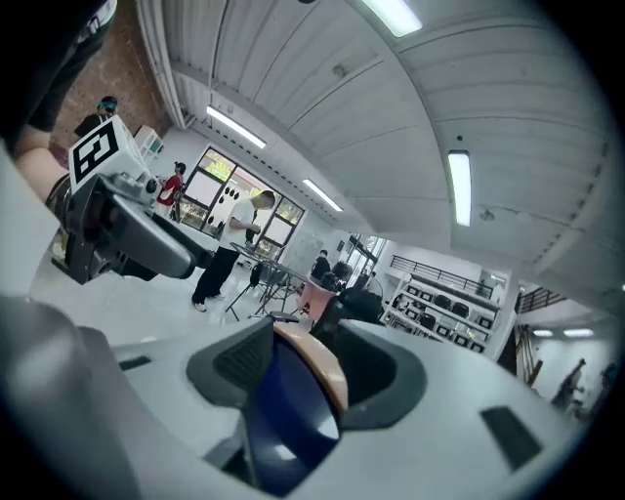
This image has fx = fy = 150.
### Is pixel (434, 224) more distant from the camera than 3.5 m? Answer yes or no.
No.

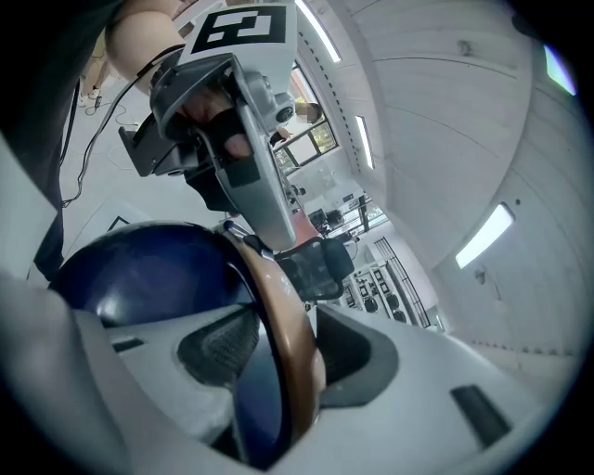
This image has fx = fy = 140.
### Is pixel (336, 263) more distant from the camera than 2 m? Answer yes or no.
No.

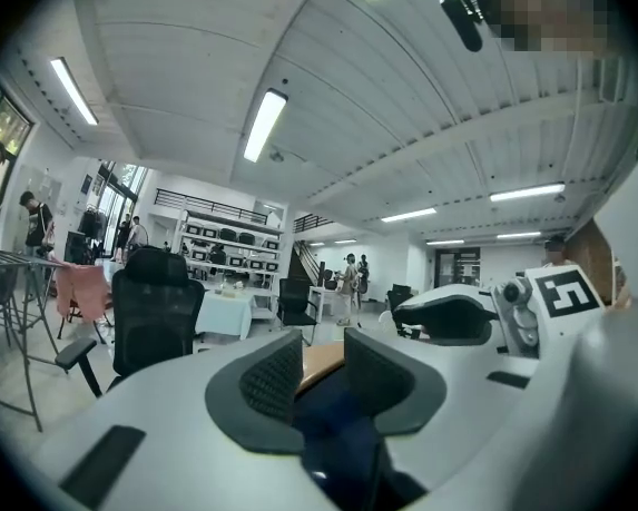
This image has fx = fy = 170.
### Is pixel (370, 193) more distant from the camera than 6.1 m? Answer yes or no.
No.

